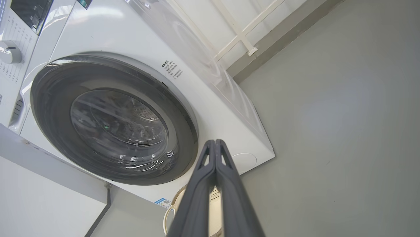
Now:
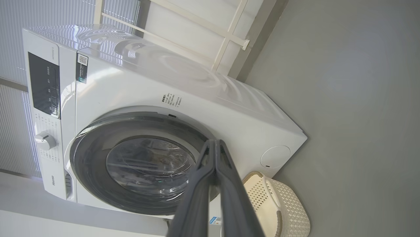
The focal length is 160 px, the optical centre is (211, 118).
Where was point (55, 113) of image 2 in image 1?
[35, 26]
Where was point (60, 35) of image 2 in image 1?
out of view
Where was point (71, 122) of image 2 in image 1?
[49, 45]
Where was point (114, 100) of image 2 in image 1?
[110, 42]
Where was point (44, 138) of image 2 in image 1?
[8, 48]
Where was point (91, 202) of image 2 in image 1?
[38, 142]
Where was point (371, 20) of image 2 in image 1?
[367, 79]
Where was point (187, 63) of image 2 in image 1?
[196, 42]
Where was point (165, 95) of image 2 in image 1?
[167, 61]
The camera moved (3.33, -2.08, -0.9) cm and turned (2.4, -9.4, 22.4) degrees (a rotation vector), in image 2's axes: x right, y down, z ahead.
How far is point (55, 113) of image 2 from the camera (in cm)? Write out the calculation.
Same point in image 1: (35, 26)
Lens distortion: too large to triangulate
Estimated depth ≈ 39.3 cm
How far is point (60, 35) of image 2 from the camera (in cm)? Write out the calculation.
Same point in image 1: out of view, so can't triangulate
Estimated depth ≈ 35.1 cm
